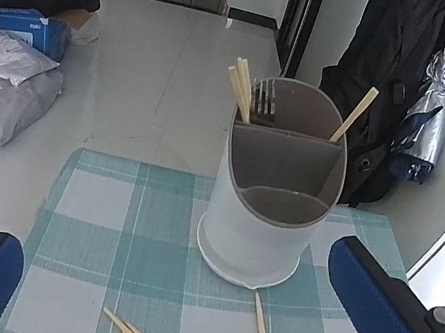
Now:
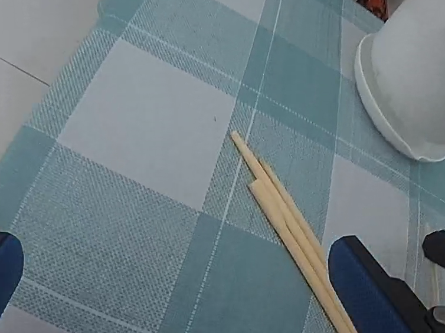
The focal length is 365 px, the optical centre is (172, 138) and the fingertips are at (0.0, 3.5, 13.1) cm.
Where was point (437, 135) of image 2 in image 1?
[267, 268]
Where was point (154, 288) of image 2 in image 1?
out of view
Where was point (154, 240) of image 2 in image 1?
out of view
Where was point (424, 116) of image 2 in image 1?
[244, 261]
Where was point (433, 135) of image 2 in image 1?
[263, 269]
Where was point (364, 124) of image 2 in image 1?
[209, 277]
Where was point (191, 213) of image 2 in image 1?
out of view
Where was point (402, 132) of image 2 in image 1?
[238, 274]
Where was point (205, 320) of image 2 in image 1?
out of view
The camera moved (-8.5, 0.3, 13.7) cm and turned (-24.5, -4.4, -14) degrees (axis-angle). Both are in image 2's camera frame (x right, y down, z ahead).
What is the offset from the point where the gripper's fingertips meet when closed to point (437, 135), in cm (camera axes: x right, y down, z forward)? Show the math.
In image 1: (267, 268)
Lens distortion: too large to triangulate
Depth: about 19.7 cm
Right of the camera: about 17.7 cm
Down from the camera: about -0.2 cm
From the fingertips = (right, down, depth) - fingertips = (17.7, -0.2, 19.7) - (0.0, 3.5, 13.1) = (17.7, -3.7, 6.6) cm
Would the fingertips close on that exact spot? no
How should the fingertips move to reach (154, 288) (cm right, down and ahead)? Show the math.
In image 1: out of view, so can't triangulate
Depth: about 14.6 cm
Right of the camera: about -0.8 cm
Down from the camera: about 6.4 cm
From the fingertips = (right, down, depth) - fingertips = (-0.8, 6.4, 14.6) - (0.0, 3.5, 13.1) = (-0.8, 2.9, 1.5) cm
Would the fingertips close on that exact spot? no
